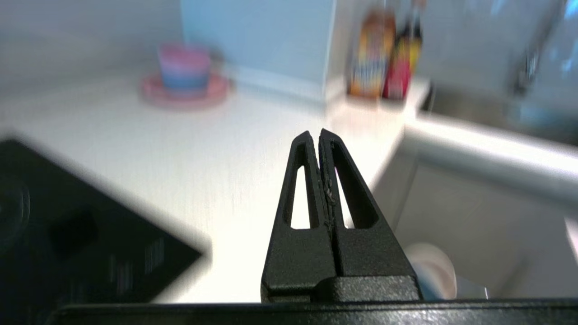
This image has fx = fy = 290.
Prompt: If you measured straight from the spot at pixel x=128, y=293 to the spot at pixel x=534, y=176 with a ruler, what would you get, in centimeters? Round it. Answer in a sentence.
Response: A straight line from the spot at pixel x=128, y=293 to the spot at pixel x=534, y=176 would be 67 cm long.

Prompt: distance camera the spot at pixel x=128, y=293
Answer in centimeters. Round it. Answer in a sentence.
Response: The spot at pixel x=128, y=293 lies at roughly 25 cm from the camera.

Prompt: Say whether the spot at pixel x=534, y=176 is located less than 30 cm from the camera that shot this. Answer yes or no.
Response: No

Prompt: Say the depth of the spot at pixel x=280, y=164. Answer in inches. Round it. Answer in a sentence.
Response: The spot at pixel x=280, y=164 appears at a camera distance of 18 in.

